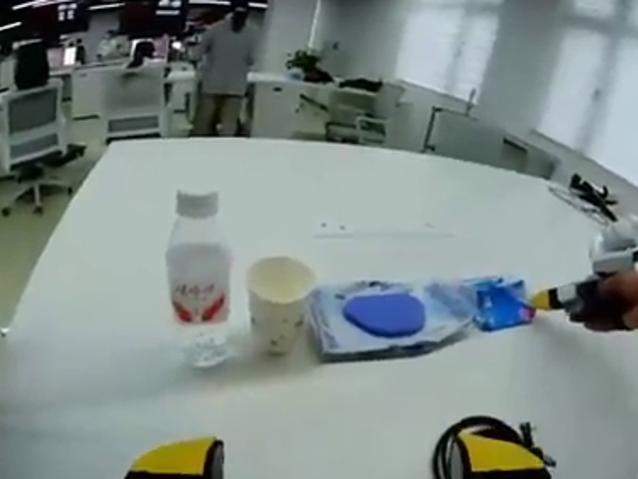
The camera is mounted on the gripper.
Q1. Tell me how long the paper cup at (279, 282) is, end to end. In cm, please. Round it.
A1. 10cm

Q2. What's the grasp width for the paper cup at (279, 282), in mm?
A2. 52mm

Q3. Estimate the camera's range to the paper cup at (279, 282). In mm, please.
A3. 346mm

